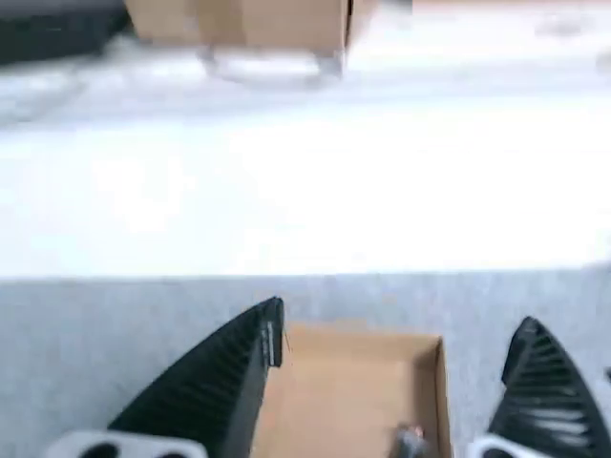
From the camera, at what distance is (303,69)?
1.084 ft

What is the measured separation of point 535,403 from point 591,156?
0.414 m

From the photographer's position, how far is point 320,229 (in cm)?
49.7

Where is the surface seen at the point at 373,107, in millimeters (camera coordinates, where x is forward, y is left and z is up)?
(387, -51, 110)

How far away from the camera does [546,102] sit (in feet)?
1.239

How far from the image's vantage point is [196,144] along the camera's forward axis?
42.3cm

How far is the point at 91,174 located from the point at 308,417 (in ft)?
1.089

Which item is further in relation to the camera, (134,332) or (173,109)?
(134,332)

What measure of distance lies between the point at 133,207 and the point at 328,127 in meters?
0.244

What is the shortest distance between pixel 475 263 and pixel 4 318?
58.6 cm

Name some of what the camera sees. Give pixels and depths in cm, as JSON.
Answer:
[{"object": "box", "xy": [358, 391], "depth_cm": 41.7}]

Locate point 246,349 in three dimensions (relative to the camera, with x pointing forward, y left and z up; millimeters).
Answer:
(102, 17, -29)

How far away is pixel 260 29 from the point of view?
31.9 centimetres

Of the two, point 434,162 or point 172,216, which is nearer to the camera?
point 434,162

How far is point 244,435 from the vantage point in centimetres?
9.3

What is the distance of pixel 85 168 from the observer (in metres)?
0.450

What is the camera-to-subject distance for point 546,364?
91mm

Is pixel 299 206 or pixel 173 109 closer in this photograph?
pixel 173 109
